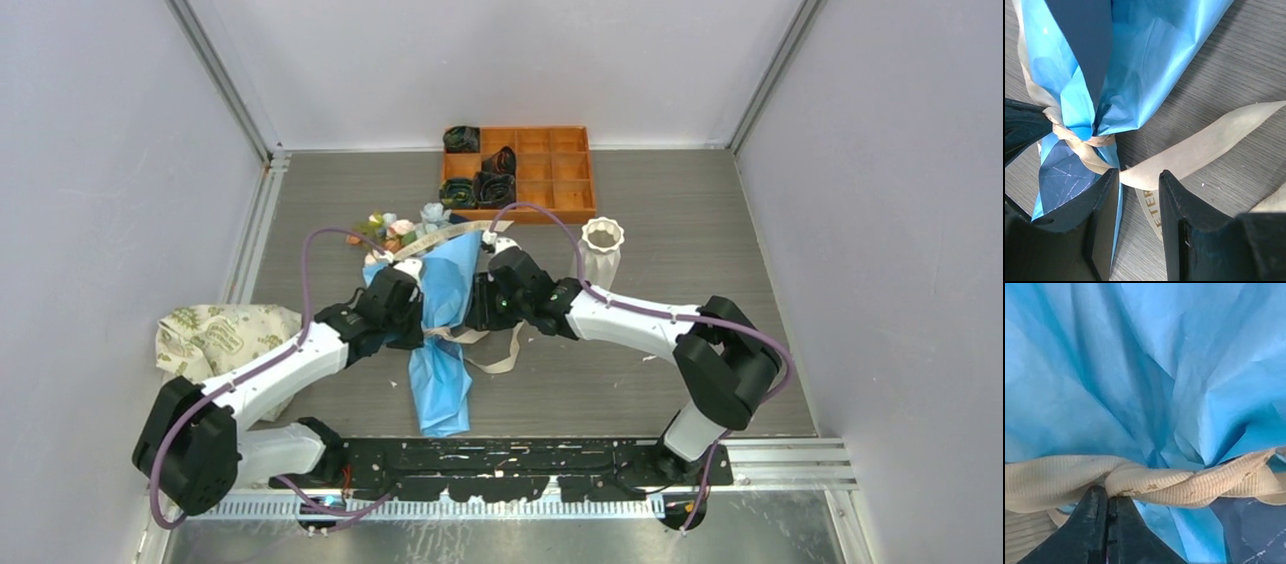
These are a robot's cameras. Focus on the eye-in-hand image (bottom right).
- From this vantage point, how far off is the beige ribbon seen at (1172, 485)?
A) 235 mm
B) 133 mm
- B)
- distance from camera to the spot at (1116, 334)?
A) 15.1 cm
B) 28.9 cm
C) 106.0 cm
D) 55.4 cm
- A)
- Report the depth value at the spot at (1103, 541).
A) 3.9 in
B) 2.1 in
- A)
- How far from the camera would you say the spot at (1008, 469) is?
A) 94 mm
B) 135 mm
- B)
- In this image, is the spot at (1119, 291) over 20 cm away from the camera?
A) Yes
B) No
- B)
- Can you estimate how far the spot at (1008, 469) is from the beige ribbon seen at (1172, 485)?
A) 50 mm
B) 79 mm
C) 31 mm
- A)
